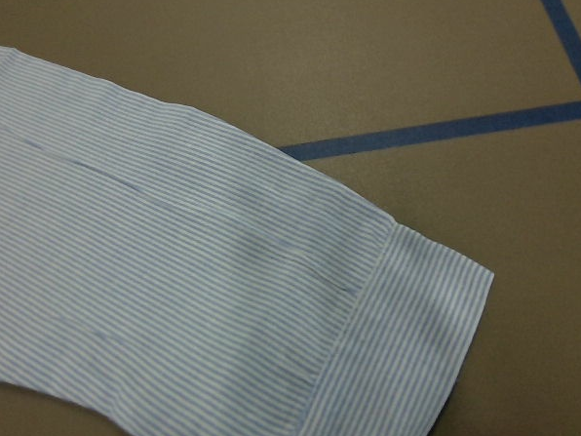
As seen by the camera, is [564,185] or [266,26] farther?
[266,26]

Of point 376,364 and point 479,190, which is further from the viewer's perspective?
point 479,190

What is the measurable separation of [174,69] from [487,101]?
0.169 metres

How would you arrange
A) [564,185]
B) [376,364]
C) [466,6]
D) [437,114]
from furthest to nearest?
[466,6], [437,114], [564,185], [376,364]

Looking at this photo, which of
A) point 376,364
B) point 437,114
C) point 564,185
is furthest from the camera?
point 437,114

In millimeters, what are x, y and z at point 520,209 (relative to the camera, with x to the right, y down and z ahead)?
(98, -4, 191)

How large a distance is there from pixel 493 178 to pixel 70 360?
198mm

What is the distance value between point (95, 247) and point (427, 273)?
15.0cm

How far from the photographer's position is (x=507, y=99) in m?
0.216

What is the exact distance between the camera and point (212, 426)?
0.547ft

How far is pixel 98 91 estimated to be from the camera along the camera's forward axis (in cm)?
25.7

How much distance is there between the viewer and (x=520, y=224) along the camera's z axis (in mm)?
188

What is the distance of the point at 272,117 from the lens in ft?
0.762

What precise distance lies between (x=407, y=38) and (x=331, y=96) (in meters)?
0.054

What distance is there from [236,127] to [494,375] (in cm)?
16.2

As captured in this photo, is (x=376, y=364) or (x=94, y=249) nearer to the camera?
(x=376, y=364)

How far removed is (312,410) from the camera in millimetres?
165

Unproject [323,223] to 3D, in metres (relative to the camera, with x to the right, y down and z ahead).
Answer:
(0.014, 0.003, 0.199)

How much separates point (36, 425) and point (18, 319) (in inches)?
1.86

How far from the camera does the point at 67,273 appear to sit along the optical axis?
0.208 meters

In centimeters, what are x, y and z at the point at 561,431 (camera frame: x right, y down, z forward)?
(9.4, 7.4, 15.4)

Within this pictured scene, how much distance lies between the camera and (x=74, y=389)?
0.183 metres

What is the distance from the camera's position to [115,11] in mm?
288
